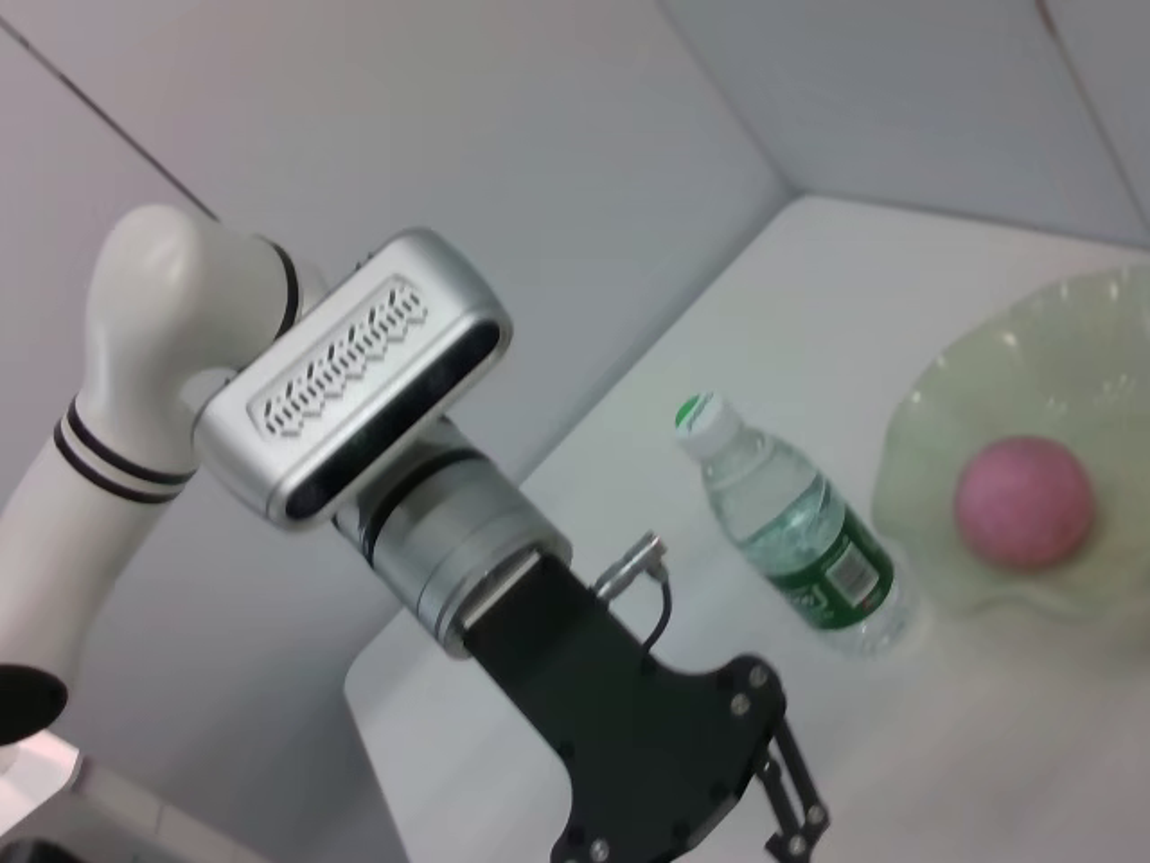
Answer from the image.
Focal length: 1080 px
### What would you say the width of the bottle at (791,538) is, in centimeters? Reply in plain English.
A gripper closing on the bottle at (791,538) needs an opening of about 5.9 centimeters.

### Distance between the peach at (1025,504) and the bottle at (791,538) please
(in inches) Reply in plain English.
The actual distance between the peach at (1025,504) and the bottle at (791,538) is close to 4.4 inches.

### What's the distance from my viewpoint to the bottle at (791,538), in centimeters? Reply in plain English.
Along the camera's viewing axis, the bottle at (791,538) is 54.9 centimeters out.

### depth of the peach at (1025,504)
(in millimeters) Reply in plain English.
The estimated depth of the peach at (1025,504) from the camera is 533 millimeters.

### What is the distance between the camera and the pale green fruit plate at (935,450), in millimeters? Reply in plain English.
The distance from the camera to the pale green fruit plate at (935,450) is 611 millimeters.

